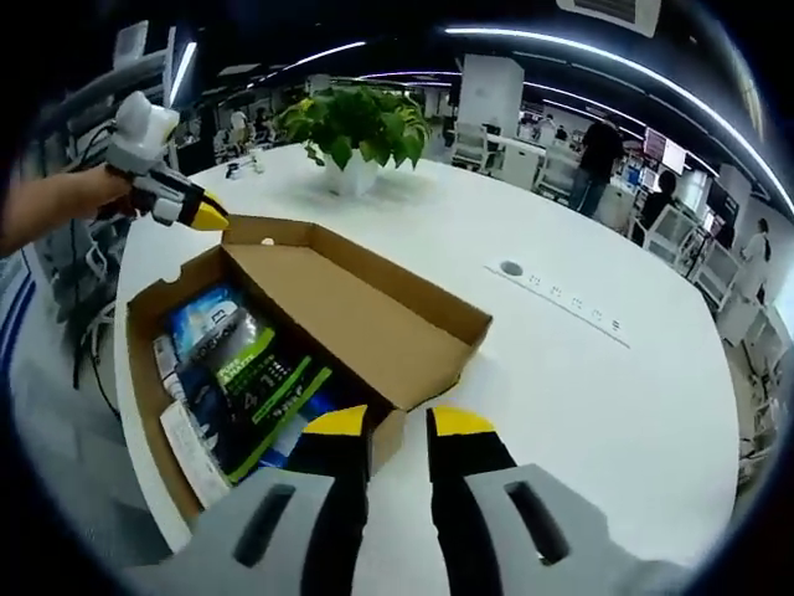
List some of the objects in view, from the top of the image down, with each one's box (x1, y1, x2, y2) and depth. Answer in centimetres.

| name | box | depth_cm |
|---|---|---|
| green potted plant | [278, 87, 429, 196] | 49.3 |
| white office chair | [452, 123, 488, 171] | 281.8 |
| white office chair | [253, 130, 273, 149] | 463.2 |
| white office chair | [533, 145, 578, 206] | 231.7 |
| open cardboard box | [128, 216, 491, 520] | 23.6 |
| blue package | [169, 283, 239, 361] | 24.2 |
| black green package | [181, 307, 331, 483] | 18.4 |
| blue package | [177, 366, 238, 469] | 16.6 |
| blue package | [252, 391, 335, 473] | 13.8 |

